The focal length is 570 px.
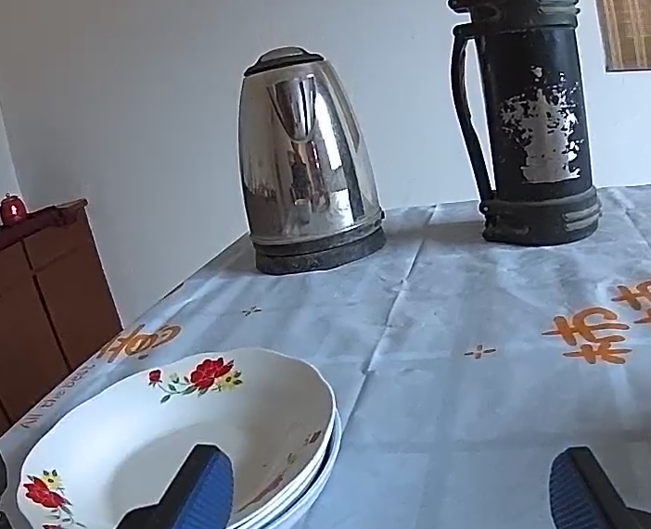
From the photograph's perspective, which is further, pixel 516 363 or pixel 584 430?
pixel 516 363

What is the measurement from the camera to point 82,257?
238.9 centimetres

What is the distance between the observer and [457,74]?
1.874 feet

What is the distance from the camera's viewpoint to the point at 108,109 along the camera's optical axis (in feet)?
7.296

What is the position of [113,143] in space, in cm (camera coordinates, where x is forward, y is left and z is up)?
(227.4, 90.6, 52.1)

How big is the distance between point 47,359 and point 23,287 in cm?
31.5

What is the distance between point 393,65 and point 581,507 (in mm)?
1865

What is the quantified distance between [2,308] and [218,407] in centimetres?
198.5

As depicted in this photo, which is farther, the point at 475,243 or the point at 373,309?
the point at 475,243

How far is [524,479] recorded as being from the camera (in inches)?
9.85

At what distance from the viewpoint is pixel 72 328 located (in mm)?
2297

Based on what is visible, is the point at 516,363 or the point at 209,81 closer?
the point at 516,363

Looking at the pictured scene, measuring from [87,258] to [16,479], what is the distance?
2261mm

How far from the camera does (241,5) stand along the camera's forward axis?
1.892m

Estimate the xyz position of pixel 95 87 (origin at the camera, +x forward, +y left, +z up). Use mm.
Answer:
(2208, 985, 757)

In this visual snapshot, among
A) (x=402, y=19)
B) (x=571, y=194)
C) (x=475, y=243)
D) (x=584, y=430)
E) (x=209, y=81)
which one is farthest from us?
(x=209, y=81)

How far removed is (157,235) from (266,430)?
2.183 meters

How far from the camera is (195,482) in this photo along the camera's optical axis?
0.103 m

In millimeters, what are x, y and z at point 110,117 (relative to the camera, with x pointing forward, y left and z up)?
(2235, 912, 626)

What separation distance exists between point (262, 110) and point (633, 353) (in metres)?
0.448

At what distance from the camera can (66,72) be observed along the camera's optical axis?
7.327ft

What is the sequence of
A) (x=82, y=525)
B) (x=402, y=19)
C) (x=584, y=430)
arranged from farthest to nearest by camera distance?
(x=402, y=19) > (x=584, y=430) > (x=82, y=525)

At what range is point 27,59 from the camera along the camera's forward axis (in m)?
2.278
